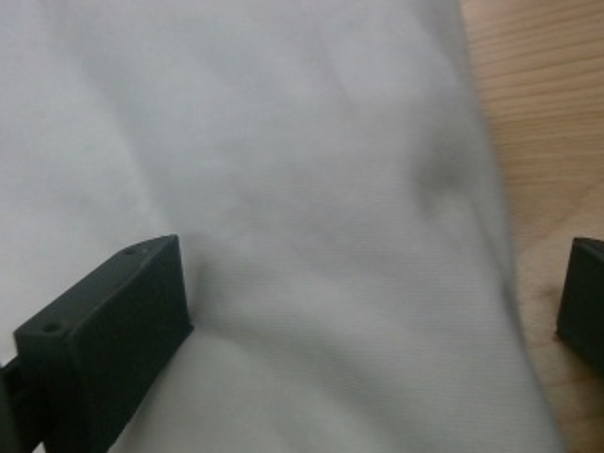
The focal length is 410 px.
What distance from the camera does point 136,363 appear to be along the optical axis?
3.01 inches

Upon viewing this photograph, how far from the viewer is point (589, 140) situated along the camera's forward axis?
0.112 m

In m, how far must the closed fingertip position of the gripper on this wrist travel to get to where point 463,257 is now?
0.029

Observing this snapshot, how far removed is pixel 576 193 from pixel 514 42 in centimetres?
6.3

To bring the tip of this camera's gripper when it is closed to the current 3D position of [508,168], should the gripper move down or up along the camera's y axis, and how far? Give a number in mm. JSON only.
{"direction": "up", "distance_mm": 23}

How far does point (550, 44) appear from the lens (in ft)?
0.432

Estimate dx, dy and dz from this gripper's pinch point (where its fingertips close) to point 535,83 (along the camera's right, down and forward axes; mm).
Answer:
(57, -53, 15)

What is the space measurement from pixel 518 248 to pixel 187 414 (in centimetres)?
8.8

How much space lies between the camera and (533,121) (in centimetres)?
12.0

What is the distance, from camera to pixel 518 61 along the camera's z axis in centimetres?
13.3

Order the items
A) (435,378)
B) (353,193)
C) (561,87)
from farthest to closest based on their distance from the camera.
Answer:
(561,87), (353,193), (435,378)

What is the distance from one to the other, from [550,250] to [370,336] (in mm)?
56

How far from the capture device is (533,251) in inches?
4.06

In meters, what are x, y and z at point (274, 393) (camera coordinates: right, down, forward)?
(-0.006, 0.036, 0.088)

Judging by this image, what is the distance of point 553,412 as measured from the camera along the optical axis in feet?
0.268

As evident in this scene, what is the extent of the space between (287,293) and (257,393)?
2.2 cm

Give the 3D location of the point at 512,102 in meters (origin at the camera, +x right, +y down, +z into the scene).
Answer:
(0.068, -0.040, 0.126)

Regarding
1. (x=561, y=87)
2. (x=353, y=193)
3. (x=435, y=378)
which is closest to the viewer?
(x=435, y=378)

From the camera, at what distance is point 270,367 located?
90 millimetres

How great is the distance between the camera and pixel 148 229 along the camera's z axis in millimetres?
119

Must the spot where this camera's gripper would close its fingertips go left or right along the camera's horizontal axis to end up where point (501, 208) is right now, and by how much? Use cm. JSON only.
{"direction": "right", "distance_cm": 3.2}

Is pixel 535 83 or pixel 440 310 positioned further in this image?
pixel 535 83

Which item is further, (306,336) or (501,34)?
(501,34)

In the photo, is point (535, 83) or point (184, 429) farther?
point (535, 83)

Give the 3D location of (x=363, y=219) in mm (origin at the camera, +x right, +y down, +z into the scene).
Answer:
(15, -2, 96)

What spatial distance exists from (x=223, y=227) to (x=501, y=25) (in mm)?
123
